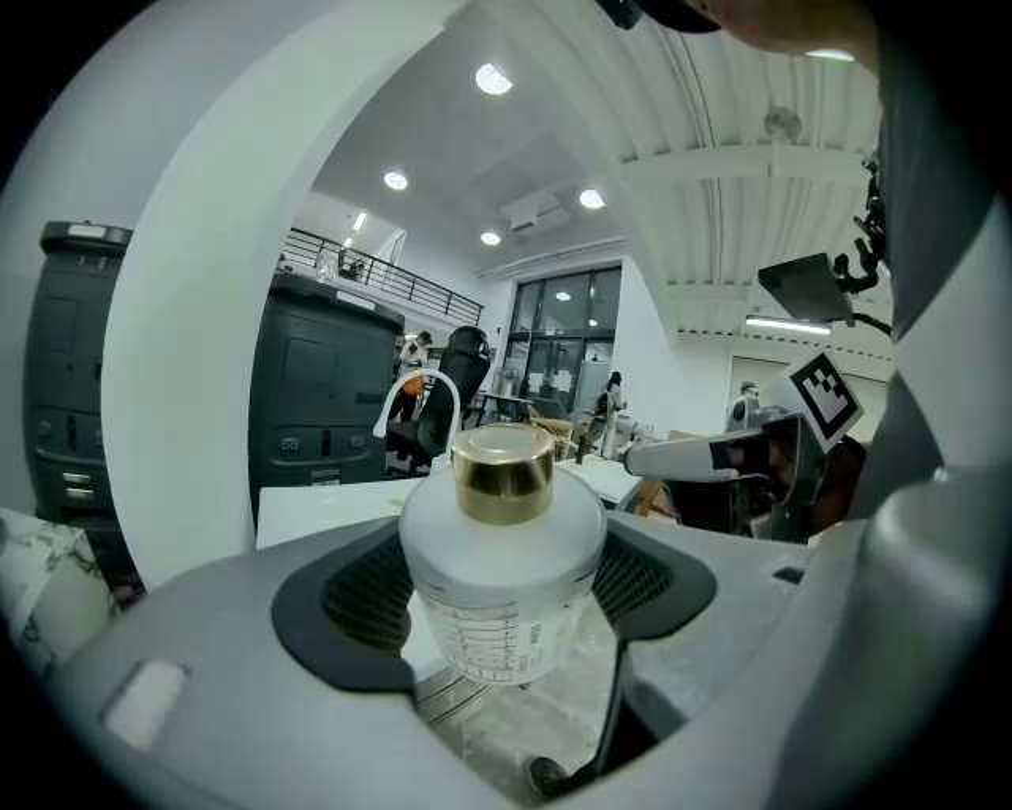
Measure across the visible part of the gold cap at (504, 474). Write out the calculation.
True size ≈ 3.3 cm
Endpoints: (456, 474), (552, 474)
Size in the image = 552 - 456 = 96 px
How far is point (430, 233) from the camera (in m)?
5.352
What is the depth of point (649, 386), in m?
4.076
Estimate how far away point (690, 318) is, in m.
3.154
